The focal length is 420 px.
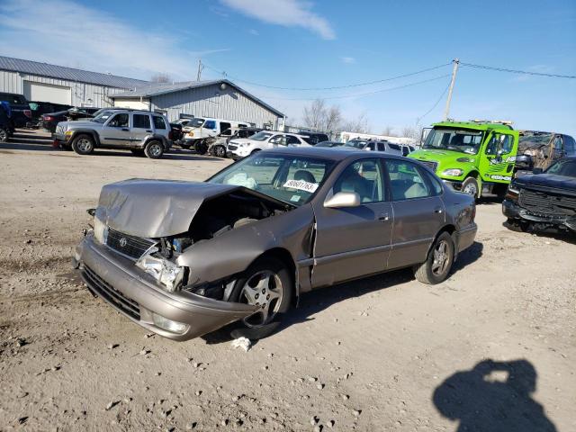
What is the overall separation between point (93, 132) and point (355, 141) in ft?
41.4

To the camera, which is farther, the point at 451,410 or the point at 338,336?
the point at 338,336

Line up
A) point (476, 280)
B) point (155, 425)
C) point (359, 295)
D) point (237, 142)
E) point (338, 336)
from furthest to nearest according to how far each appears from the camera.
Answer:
point (237, 142) > point (476, 280) > point (359, 295) > point (338, 336) > point (155, 425)

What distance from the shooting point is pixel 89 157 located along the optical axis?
632 inches

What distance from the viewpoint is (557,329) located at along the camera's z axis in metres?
4.40

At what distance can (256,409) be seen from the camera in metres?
2.71

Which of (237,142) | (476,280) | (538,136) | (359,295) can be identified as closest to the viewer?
(359,295)

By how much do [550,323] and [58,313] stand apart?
192 inches

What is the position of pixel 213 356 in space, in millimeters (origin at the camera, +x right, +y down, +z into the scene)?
(-568, 1078, 3248)

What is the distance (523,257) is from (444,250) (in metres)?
2.56

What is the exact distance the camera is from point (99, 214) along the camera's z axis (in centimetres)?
381

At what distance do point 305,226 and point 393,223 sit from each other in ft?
4.32

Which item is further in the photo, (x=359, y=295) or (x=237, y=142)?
(x=237, y=142)

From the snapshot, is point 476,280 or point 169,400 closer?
point 169,400

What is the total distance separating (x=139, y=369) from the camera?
2.99 meters

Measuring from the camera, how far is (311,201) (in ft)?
12.8

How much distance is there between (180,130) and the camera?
77.8ft

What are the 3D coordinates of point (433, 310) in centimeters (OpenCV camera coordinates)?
(158, 103, 460)

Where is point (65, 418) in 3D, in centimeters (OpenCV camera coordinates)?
(-129, 117, 246)

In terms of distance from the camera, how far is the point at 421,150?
42.6 ft

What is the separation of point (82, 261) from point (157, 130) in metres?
15.6

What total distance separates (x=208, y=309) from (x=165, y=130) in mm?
16784

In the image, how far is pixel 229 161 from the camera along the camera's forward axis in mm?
21922
